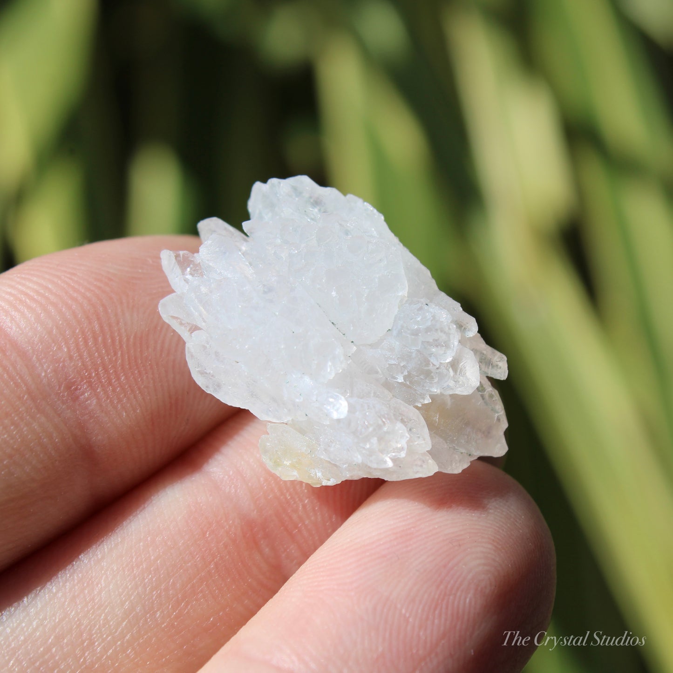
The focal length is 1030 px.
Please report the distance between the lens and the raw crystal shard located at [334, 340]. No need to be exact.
about 8 cm
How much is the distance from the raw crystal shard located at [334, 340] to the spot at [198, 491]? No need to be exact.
about 2 cm
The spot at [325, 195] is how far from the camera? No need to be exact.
about 9 cm
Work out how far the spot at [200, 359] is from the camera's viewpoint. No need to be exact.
about 8 cm
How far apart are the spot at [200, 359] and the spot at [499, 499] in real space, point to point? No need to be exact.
about 3 cm
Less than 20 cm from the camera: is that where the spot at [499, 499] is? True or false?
true
